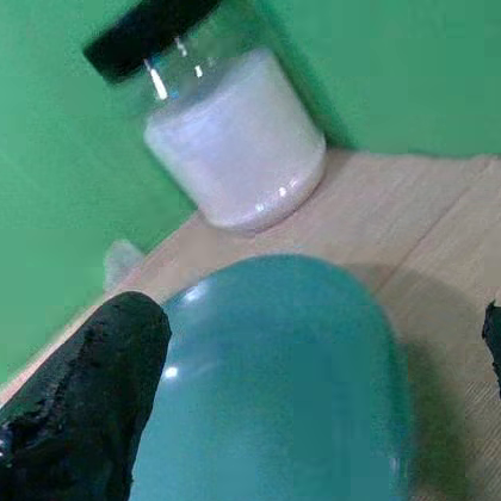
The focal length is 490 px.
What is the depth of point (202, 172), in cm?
30.1
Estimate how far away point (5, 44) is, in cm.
32.2
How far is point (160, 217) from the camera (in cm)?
40.0
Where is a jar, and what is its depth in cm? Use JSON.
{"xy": [230, 130], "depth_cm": 29.6}
